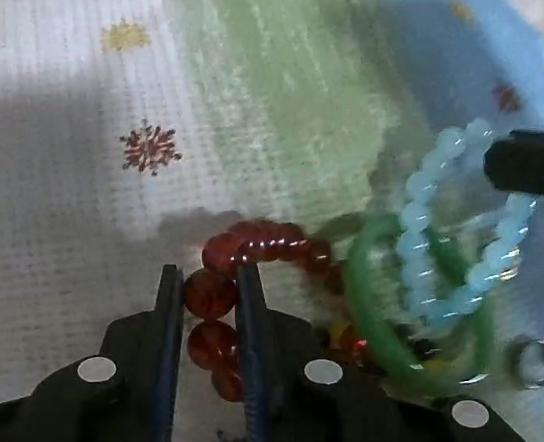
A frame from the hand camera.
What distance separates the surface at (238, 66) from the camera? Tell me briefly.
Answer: The camera is 0.205 m from the surface at (238, 66).
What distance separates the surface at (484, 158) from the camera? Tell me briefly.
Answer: The camera is 0.171 m from the surface at (484, 158).
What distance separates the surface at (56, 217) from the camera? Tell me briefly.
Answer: The camera is 0.159 m from the surface at (56, 217).
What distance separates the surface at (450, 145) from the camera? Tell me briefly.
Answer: The camera is 0.175 m from the surface at (450, 145).
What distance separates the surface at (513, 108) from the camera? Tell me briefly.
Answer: The camera is 0.238 m from the surface at (513, 108).
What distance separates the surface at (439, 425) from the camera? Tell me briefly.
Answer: The camera is 0.074 m from the surface at (439, 425).
